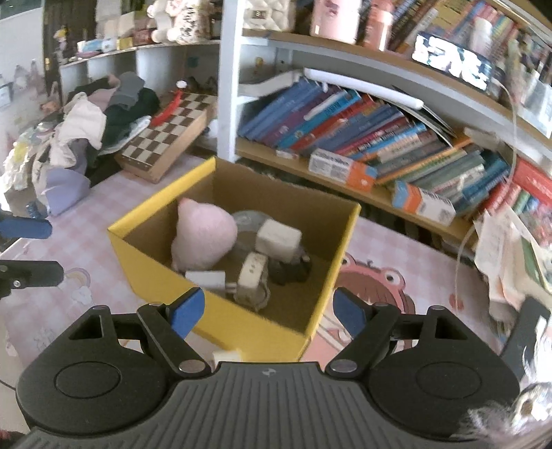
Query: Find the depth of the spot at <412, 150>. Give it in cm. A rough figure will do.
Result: Depth: 47 cm.
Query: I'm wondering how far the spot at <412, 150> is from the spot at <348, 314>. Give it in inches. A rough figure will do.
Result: Around 20 in.
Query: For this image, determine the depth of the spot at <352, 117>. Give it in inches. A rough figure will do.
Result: The spot at <352, 117> sits about 20 in away.
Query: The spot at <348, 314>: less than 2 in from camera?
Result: No.
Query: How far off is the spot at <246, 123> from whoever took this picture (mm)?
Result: It's 624 mm away.
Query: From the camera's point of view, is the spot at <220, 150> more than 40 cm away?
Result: Yes.
